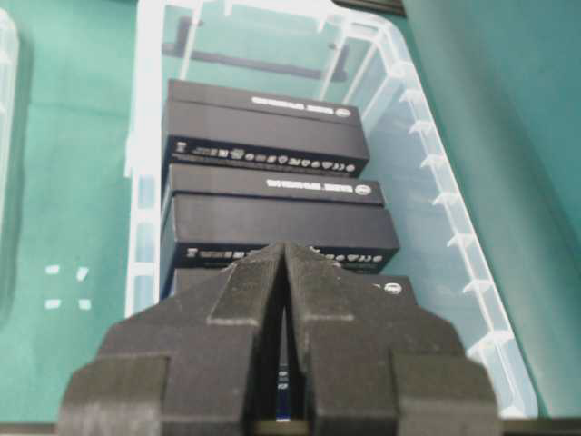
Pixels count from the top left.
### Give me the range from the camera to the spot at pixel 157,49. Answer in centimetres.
Roughly 36.4 cm from the viewpoint.

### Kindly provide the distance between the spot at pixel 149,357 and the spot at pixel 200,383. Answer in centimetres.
~0.9 cm

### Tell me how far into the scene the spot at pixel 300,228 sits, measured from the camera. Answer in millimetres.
It's about 363 mm away.

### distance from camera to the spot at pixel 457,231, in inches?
13.4 in, roughly.

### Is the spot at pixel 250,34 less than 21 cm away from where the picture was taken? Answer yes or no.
No

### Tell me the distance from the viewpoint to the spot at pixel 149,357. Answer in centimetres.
The depth is 7.7 cm.

